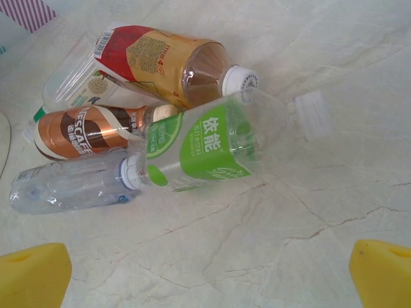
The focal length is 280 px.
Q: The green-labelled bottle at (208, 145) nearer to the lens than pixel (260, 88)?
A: yes
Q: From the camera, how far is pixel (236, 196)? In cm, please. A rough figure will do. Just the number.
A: 24
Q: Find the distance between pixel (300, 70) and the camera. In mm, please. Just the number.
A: 248
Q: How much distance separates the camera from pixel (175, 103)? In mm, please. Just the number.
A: 262
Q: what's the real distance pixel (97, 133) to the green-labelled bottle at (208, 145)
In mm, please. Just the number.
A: 138
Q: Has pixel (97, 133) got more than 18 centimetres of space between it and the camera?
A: yes
